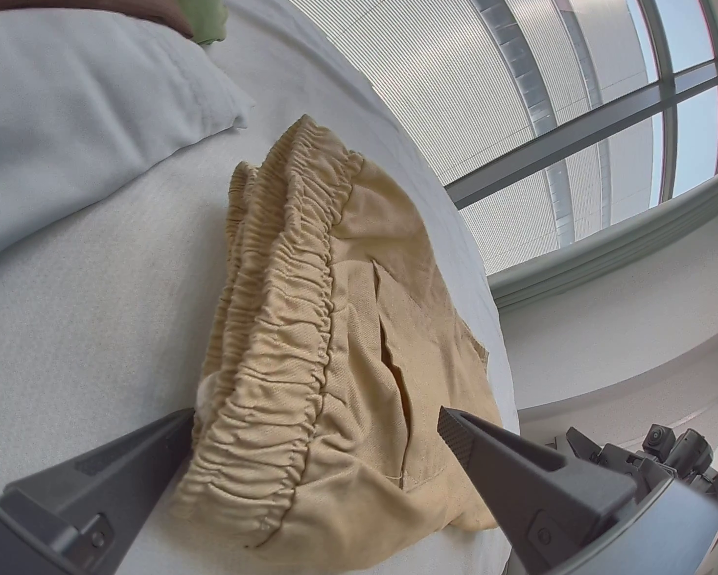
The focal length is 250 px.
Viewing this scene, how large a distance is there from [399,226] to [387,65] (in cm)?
113.5

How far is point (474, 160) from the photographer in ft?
4.084

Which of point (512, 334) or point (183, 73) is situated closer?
point (183, 73)

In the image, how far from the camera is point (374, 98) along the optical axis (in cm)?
66.5

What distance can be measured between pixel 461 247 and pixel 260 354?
0.828 m

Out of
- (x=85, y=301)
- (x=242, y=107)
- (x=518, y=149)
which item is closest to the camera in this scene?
(x=85, y=301)

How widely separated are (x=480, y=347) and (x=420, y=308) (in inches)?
10.64

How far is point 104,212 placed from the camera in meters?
0.063

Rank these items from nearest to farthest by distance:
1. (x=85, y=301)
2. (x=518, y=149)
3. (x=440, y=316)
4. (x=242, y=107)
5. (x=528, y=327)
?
(x=85, y=301), (x=242, y=107), (x=440, y=316), (x=518, y=149), (x=528, y=327)

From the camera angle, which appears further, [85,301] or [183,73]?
[183,73]

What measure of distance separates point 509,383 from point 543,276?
44.55 inches

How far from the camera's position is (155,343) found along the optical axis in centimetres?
6.9

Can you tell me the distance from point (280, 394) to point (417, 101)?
129.9cm

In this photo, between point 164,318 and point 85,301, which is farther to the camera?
point 164,318

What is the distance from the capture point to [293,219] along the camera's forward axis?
78 millimetres

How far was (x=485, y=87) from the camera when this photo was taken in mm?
928

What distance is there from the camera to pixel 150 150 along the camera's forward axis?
0.076 meters

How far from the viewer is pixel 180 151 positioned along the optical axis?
0.320 ft

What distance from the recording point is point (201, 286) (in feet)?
0.300

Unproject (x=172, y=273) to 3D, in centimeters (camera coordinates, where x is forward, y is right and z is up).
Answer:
(8.2, -7.2, 0.6)

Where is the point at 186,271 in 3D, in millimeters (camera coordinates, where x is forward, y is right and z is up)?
(87, -69, 7)

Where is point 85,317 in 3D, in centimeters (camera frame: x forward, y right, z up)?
(5.1, -8.4, -1.0)

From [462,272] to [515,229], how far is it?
1153 millimetres
